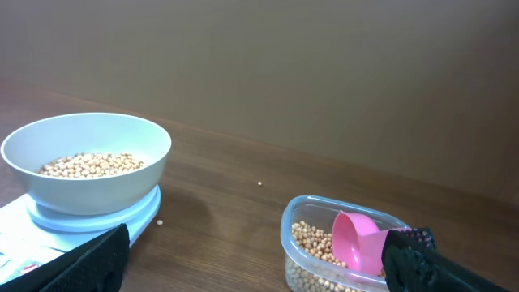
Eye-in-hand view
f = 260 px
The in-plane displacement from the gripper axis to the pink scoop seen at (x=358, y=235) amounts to 10.2 centimetres right and 12.4 centimetres down.
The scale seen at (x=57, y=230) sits 28.5 centimetres from the gripper's fingertips.
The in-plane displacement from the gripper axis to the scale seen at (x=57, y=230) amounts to 21.3 centimetres left and 12.6 centimetres down.
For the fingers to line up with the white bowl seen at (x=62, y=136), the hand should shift 25.7 centimetres left.
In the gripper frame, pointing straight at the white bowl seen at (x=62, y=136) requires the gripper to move down.
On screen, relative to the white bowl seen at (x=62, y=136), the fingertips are lower.
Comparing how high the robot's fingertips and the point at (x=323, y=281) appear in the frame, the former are higher.
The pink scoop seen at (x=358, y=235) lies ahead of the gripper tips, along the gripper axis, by 13.4 centimetres.
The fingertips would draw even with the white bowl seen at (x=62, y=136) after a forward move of 24.1 centimetres.
